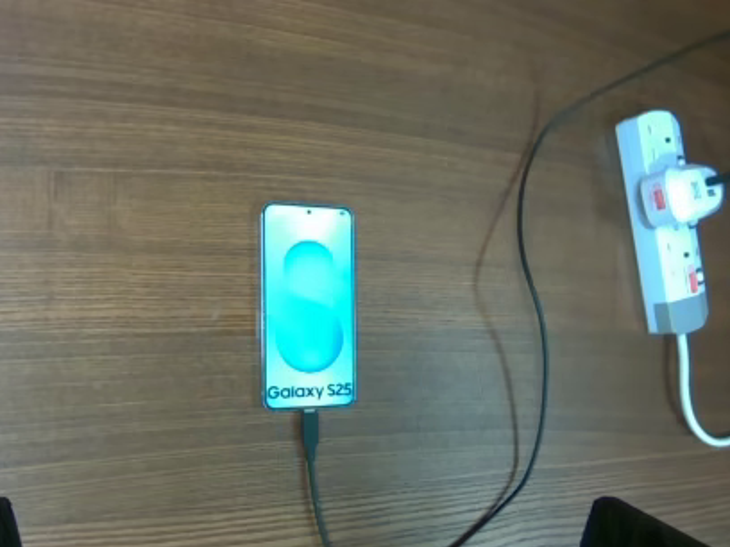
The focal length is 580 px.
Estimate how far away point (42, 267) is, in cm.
36.4
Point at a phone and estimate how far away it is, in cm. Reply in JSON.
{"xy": [306, 231], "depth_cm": 41.9}
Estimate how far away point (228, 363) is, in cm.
40.4
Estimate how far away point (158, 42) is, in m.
0.394
